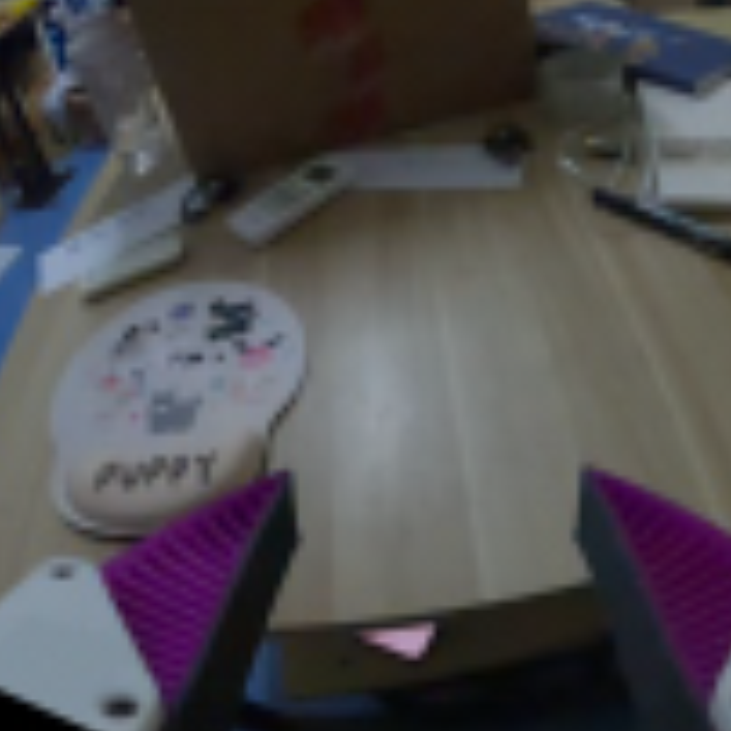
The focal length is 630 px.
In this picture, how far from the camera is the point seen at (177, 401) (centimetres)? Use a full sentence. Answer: The depth of the point seen at (177, 401) is 47 cm.
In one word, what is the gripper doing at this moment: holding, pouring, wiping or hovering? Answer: Hovering
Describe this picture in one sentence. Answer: A gripper with purple ridged fingers is held over a wooden desk that has a mouse pad with a wrist rest, a remote control, a brown cardboard box and other items around its edges.
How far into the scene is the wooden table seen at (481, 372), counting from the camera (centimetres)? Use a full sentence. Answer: The wooden table seen at (481, 372) is at a depth of 43 cm.
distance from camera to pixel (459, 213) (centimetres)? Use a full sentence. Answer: By my estimate, pixel (459, 213) is 55 cm from the camera.
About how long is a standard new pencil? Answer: A standard new pencil is about 19 centimetres long.
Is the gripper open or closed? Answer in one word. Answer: Open
